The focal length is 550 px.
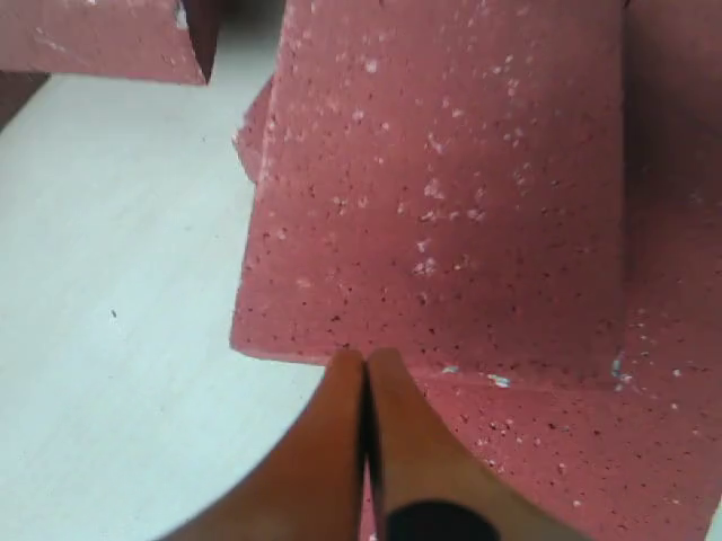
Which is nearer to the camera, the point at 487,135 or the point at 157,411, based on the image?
the point at 487,135

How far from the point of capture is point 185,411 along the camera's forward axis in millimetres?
262

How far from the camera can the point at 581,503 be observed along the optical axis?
0.624ft

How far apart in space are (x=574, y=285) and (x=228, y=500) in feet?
0.42

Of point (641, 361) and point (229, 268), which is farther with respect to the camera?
point (229, 268)

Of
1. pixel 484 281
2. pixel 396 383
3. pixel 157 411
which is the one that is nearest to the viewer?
pixel 396 383

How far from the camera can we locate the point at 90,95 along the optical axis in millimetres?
307

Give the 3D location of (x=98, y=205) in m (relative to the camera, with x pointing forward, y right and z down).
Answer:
(0.289, -0.135, -0.021)

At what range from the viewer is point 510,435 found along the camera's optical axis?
7.68 inches

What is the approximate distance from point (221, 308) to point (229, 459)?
70mm

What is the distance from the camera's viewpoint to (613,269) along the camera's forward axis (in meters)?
0.17

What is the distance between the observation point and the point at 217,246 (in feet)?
0.93

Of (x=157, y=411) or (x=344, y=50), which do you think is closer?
(x=344, y=50)

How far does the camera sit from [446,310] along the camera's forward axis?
16.3 cm

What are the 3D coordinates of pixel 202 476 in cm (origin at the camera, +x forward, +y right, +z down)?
(25.5, -7.1, 10.5)

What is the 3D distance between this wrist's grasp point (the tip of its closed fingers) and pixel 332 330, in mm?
44

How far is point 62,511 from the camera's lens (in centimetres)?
24.9

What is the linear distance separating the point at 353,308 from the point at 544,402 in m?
0.08

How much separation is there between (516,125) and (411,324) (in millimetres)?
73

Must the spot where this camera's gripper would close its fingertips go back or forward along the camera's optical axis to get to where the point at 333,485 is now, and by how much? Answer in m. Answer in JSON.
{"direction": "back", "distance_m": 0.051}

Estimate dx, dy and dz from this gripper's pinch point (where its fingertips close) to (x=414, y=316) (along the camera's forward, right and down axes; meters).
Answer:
(0.043, 0.015, -0.011)

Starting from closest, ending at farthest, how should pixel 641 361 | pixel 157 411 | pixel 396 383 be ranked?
pixel 396 383
pixel 641 361
pixel 157 411

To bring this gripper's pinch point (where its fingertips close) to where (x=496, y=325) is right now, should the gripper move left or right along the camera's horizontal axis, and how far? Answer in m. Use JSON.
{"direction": "right", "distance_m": 0.038}

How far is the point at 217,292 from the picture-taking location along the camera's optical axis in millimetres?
278

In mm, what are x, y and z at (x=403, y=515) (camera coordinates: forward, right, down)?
(62, 5, 30)

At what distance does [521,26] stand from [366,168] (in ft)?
0.24

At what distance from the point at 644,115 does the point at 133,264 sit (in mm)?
244
